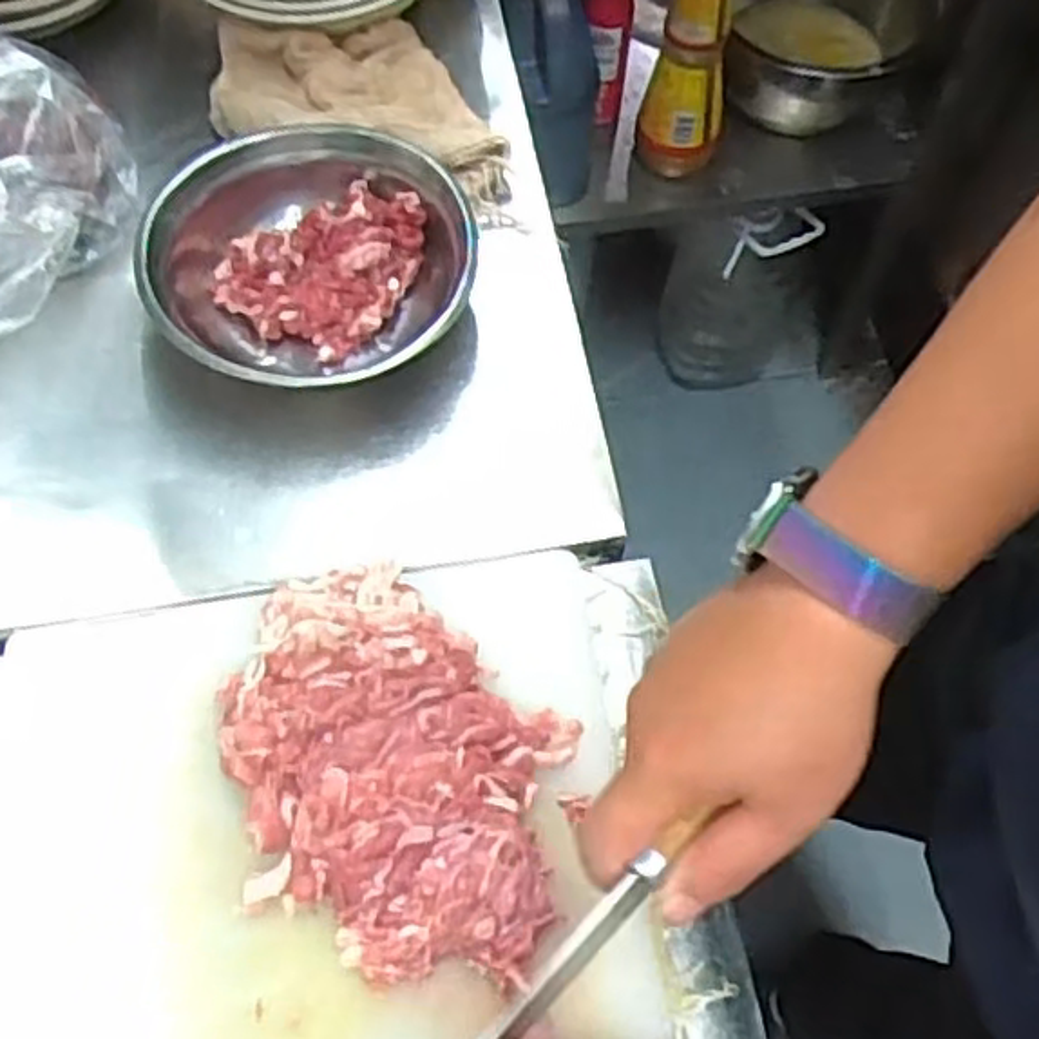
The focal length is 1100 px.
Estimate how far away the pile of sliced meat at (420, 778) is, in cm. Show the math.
Endpoints: (388, 566), (388, 984)
True span ~ 18.8 cm
Apparent span = 984 - 566 = 418 px
Distance from the camera = focal length * true span / apparent span = 1100 * 18.8 / 418 = 49.5 cm
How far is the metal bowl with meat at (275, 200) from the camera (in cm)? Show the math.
Endpoints: (133, 256), (477, 256)
True span ~ 19.2 cm
Apparent span = 477 - 133 = 344 px
Distance from the camera = focal length * true span / apparent span = 1100 * 19.2 / 344 = 61.4 cm
